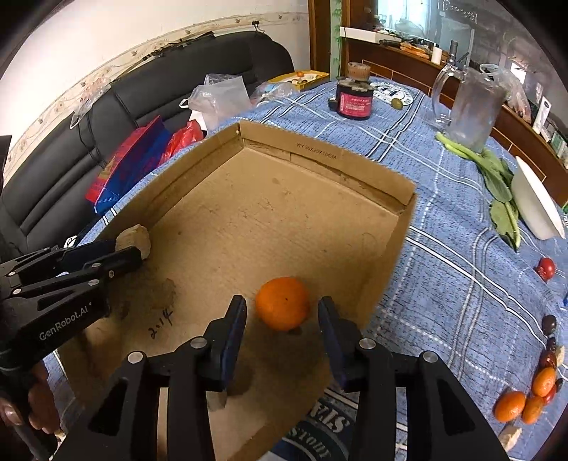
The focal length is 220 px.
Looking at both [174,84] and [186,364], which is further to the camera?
[174,84]

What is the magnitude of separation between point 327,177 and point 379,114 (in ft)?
0.690

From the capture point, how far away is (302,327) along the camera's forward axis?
0.138 meters

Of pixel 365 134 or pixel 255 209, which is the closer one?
pixel 255 209

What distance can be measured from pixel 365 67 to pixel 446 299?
297 mm

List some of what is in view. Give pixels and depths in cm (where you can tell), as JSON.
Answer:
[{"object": "glass jug", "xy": [472, 106]}, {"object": "orange", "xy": [283, 302], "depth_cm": 12.2}, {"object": "dark jar", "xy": [355, 96], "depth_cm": 24.6}, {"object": "white dish", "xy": [536, 202]}, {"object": "shallow cardboard box", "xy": [320, 156], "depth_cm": 19.2}]

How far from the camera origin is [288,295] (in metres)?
0.124

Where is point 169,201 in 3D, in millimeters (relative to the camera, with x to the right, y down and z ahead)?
(-114, -43, 201)

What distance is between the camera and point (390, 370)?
0.191 ft

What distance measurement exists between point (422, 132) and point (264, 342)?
1.216 feet

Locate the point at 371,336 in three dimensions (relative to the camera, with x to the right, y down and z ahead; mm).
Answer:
(63, 64, 132)

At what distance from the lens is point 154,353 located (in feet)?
0.421

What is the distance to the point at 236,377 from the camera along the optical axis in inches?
4.78

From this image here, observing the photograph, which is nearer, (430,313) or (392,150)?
(430,313)

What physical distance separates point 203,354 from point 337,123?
29.5 centimetres

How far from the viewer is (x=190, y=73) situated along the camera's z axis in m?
0.681

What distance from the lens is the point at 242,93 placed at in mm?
583

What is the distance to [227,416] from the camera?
0.107 metres
